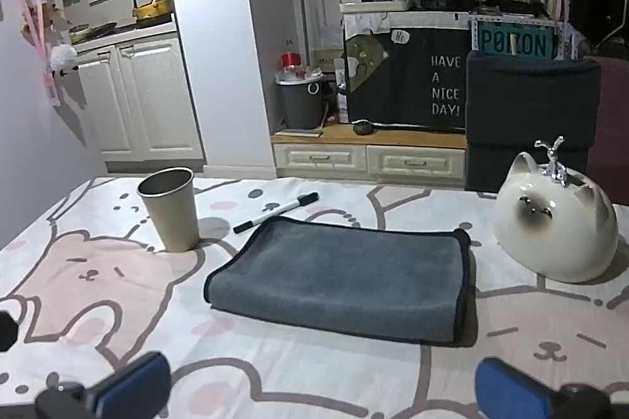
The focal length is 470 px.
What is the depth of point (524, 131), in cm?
118.7
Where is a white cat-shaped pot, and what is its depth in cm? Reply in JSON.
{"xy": [554, 222], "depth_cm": 49.7}
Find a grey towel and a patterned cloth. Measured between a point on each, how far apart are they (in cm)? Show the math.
Grey towel: at (322, 276), depth ~ 56.5 cm
Patterned cloth: at (269, 402), depth ~ 43.1 cm
Gap in the image plane ~ 12.4 cm
Depth gap = 56.5 - 43.1 = 13.4 cm
Distance = sqrt(gap in the image plane**2 + depth gap**2) = sqrt(12.4**2 + 13.4**2) = 18.3 cm
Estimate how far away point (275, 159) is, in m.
2.473
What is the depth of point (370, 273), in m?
0.560
